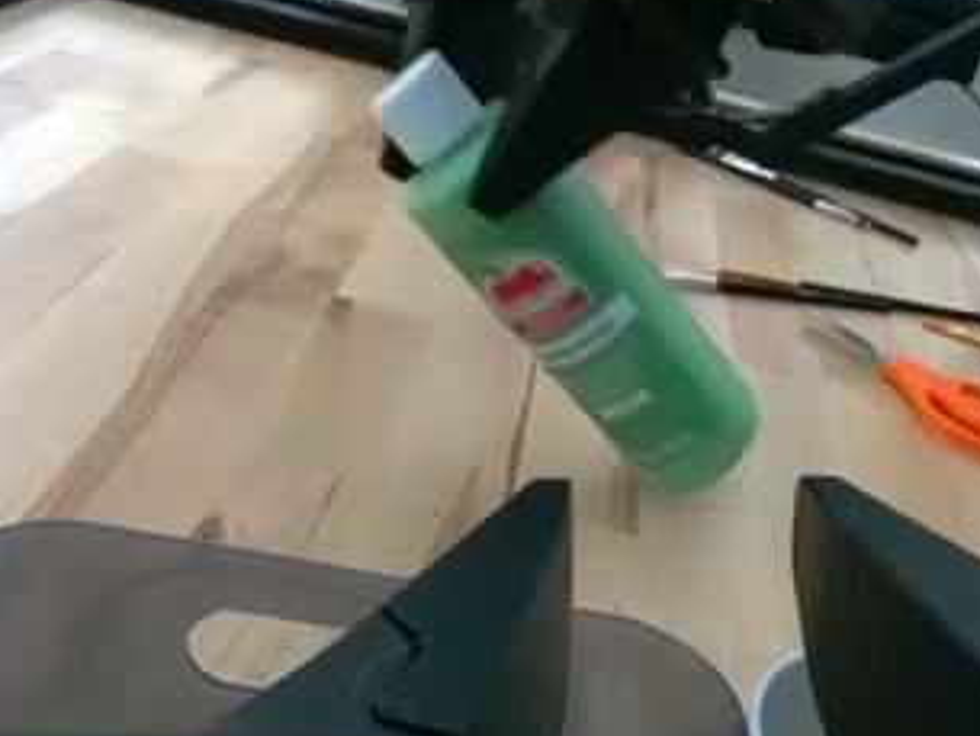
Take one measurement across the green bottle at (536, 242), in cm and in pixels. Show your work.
True size ≈ 16.5 cm
Edge pixels: (397, 81), (731, 467)
Size in pixels = √((731 − 397)² + (467 − 81)²) = 510 px
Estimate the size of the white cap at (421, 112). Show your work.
True size ≈ 2.6 cm
Edge pixels: (389, 139), (462, 80)
Size in pixels = √((462 − 389)² + (139 − 80)²) = 94 px
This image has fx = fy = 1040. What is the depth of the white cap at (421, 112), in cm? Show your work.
Distance = focal length × true size ÷ size in pixels = 1040 × 2.6 ÷ 94 = 28.8 cm
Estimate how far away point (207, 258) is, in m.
0.431
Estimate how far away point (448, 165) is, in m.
0.290
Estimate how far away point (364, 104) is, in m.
0.638
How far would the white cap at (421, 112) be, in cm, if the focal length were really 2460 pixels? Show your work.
Distance = focal length × true size ÷ size in pixels = 2460 × 2.6 ÷ 94 = 68.0 cm
